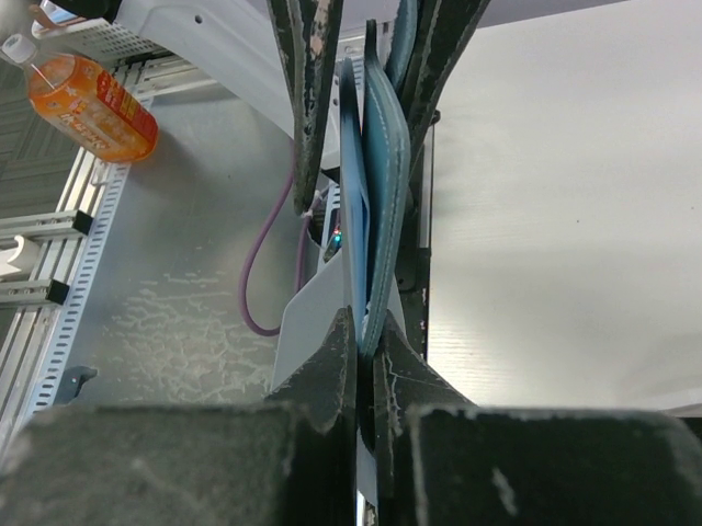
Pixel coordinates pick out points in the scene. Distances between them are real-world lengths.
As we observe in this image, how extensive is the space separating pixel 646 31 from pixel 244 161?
1.708 ft

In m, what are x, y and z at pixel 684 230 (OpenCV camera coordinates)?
(0.315, -0.031, 0.429)

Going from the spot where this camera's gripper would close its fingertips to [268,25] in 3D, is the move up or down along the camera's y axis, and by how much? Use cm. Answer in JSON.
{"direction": "up", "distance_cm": 20.0}

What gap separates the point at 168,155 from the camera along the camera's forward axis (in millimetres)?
719

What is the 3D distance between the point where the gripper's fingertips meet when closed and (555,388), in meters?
0.334

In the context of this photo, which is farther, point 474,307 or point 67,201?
point 67,201

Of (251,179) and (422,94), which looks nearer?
(422,94)

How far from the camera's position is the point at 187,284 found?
1.989 ft

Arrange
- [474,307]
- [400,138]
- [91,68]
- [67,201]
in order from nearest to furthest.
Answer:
[400,138]
[474,307]
[91,68]
[67,201]

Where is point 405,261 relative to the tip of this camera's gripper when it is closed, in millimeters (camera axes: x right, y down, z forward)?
(54, -19, 361)

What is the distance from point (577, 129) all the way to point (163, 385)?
0.549 metres

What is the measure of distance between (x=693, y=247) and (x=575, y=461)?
0.494 metres

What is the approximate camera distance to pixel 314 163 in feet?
0.396

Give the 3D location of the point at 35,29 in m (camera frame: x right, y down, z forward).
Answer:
(-0.487, -0.363, 0.753)

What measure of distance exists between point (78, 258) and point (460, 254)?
0.540m

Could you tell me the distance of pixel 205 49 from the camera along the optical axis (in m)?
0.349

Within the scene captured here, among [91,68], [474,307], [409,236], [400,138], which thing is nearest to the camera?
[400,138]

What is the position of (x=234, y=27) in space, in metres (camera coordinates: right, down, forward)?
(-0.084, -0.171, 0.347)

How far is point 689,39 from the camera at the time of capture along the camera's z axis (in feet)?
1.653

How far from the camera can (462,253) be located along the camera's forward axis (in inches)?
19.58

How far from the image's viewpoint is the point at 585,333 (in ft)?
1.393

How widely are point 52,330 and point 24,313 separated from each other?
0.224 ft

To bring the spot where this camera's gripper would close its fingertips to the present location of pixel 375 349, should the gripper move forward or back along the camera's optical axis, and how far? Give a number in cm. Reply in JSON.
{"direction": "back", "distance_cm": 4.3}

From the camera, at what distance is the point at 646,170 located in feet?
1.521

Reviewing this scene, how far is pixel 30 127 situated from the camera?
2406 mm

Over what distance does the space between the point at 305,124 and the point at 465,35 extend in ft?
0.138
